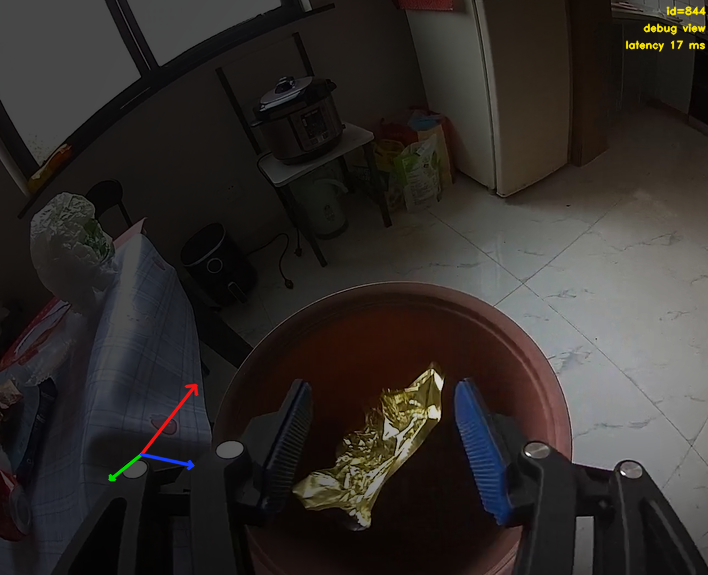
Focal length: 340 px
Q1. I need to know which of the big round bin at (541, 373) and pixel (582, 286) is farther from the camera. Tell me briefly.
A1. It would be pixel (582, 286).

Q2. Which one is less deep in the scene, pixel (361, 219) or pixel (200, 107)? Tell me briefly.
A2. That's pixel (200, 107).

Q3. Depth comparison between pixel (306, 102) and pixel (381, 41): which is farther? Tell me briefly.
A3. That's pixel (381, 41).

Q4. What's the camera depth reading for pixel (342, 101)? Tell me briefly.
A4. 135.4 cm or so.

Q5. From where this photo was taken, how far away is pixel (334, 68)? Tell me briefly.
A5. Somewhere near 123.8 cm.

